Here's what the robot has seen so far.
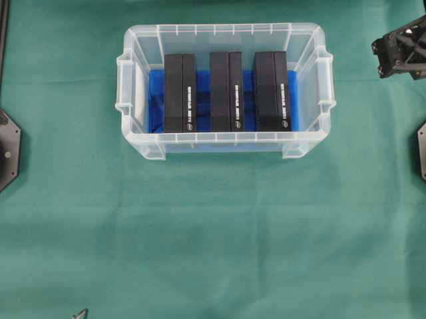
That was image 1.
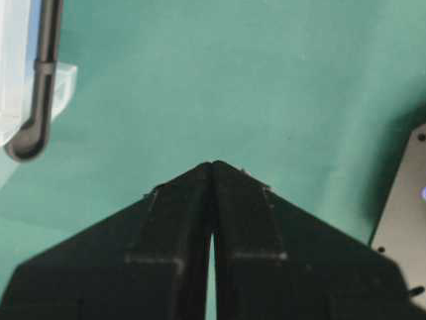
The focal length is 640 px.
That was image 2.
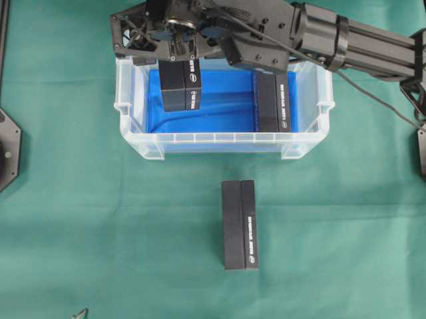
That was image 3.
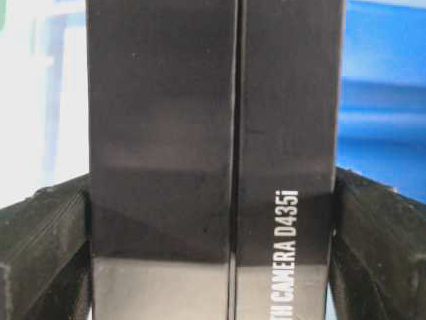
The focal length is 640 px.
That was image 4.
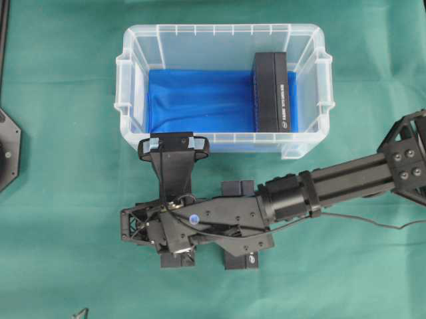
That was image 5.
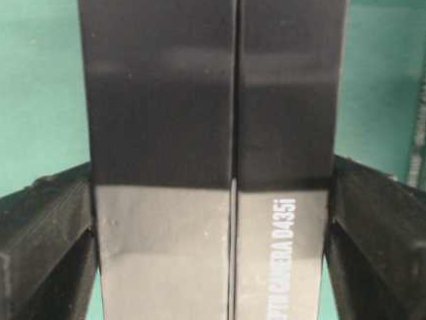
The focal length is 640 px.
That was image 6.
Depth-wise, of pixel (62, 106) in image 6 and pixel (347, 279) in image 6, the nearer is pixel (347, 279) in image 6.
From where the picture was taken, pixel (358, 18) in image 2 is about 36.6 cm away.
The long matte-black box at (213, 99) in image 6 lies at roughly 12.7 cm from the camera.
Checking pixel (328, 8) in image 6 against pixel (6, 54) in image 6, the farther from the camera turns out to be pixel (6, 54) in image 6.
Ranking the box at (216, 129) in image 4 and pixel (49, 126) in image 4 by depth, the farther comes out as pixel (49, 126) in image 4.
